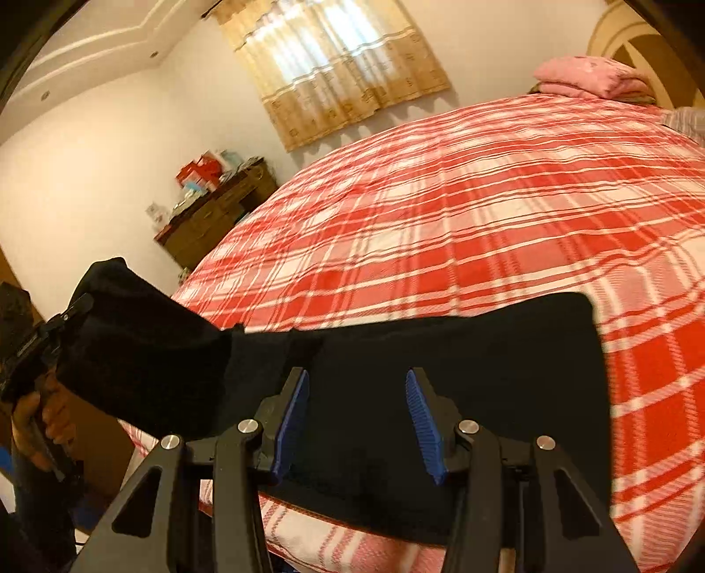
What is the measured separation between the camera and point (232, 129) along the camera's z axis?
2080 millimetres

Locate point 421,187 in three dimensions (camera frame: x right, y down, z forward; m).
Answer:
(0.107, -0.186, 0.399)

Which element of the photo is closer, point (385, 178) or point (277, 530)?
point (277, 530)

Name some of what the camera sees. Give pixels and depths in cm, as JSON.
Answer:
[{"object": "bed", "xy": [485, 212], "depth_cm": 27.1}, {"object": "black pants", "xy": [514, 374], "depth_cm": 13.0}]

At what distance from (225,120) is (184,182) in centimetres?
77.7

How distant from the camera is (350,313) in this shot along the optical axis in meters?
0.256

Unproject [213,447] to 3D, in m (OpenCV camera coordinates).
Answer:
(-0.042, 0.043, 0.064)

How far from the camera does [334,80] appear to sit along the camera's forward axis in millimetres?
1597

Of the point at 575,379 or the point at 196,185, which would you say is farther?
the point at 196,185

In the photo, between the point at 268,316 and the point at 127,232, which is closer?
the point at 268,316

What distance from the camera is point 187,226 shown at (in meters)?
1.621

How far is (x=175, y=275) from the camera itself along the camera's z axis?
192.8cm

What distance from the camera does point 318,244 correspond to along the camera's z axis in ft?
1.353

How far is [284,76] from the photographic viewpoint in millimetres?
1621

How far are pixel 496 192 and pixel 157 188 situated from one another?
2591 mm

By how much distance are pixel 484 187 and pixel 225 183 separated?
216.5 centimetres

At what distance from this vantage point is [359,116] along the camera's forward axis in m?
1.773

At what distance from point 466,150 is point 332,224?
32.0cm
